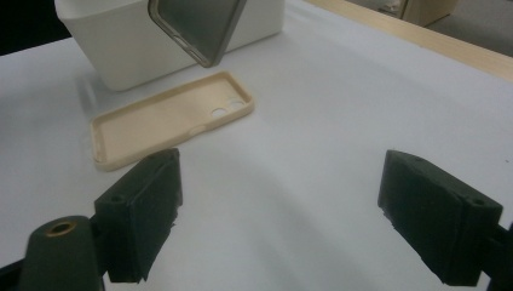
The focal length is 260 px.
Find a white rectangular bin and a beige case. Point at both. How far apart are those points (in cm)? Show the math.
White rectangular bin: at (121, 41), depth ≈ 28.3 cm
Beige case: at (168, 114), depth ≈ 28.5 cm
Offset in the image plane ≈ 9.4 cm
Depth offset = 28.5 − 28.3 = 0.2 cm
Distance = √(offset in the image plane² + depth offset²) = √(9.4² + 0.2²) = 9.4 cm
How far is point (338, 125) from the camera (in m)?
0.26
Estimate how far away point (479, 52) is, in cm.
36.1
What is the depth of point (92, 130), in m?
0.27
